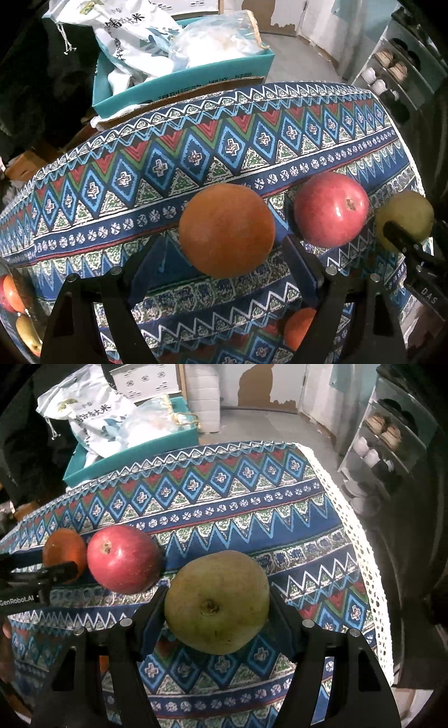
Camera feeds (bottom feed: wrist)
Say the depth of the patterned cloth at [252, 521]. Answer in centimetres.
19.2 centimetres.
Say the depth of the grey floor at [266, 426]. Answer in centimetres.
98.4 centimetres.
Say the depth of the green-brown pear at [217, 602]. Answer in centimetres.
7.5 centimetres.
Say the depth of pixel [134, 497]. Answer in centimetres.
20.8 centimetres.
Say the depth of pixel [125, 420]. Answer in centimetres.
29.0 centimetres.
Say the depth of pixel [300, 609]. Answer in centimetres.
14.5 centimetres.
